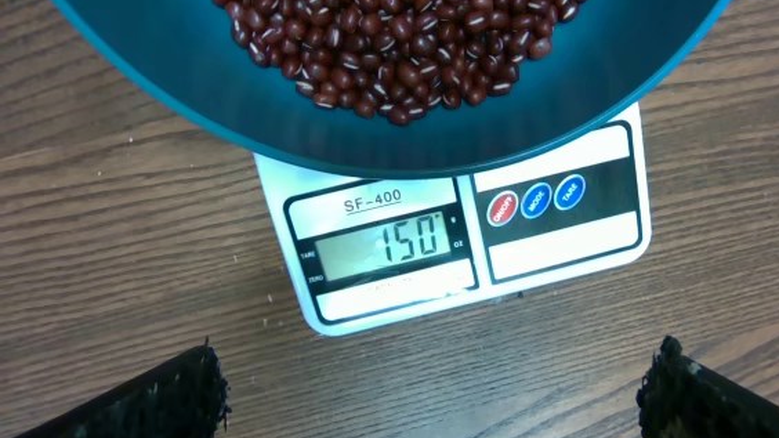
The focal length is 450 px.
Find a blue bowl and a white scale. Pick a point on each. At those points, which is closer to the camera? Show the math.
Blue bowl: at (140, 8), depth ≈ 10.7 cm
White scale: at (406, 249), depth ≈ 18.4 cm
Comparison: 10.7 < 18.4
Closer to the camera: blue bowl
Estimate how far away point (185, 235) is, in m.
0.19
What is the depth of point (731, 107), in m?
0.21
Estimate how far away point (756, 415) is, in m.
0.07
